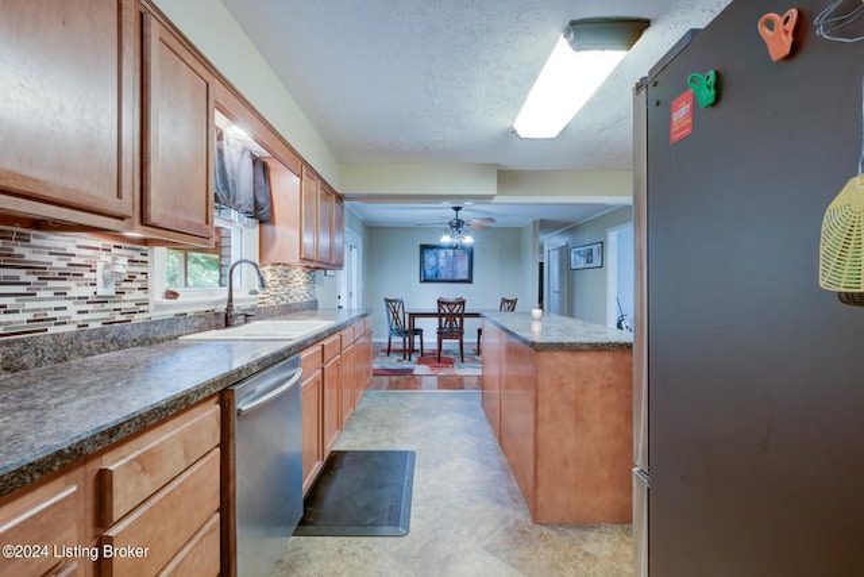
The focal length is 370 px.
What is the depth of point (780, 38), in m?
0.550
